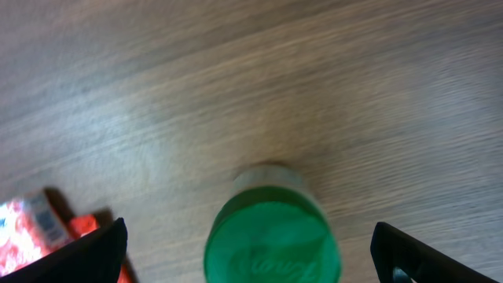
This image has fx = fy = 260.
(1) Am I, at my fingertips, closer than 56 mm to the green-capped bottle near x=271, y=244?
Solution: Yep
